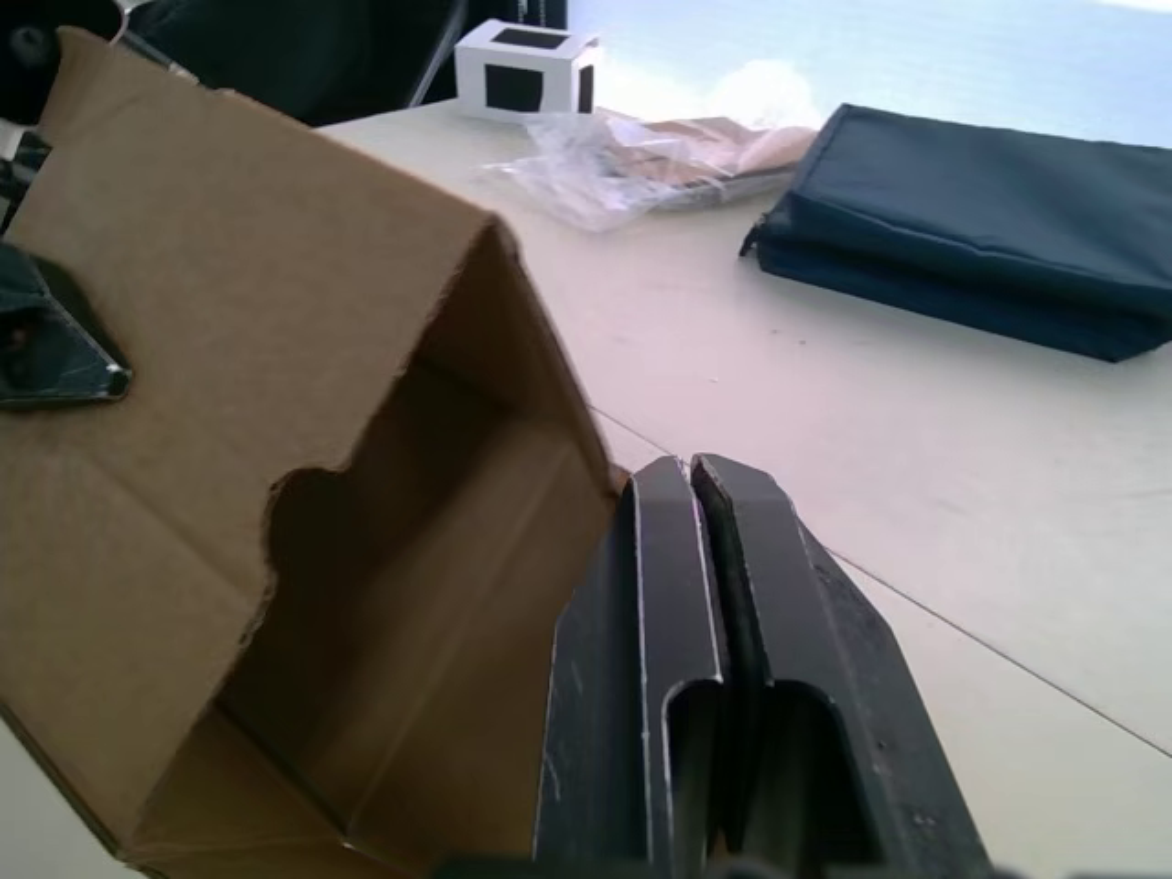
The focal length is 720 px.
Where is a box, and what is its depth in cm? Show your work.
Position in the image: (515, 68)
Edges: (456, 64), (594, 83)
Span in the image = √((594 − 456)² + (83 − 64)²) = 139 px
Actual span ≈ 13.0 cm
Depth = focal length × actual span ÷ span in the image = 720 × 13.0 ÷ 139 = 67.3 cm
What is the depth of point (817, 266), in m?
0.420
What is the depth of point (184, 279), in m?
0.115
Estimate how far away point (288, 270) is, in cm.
10.7
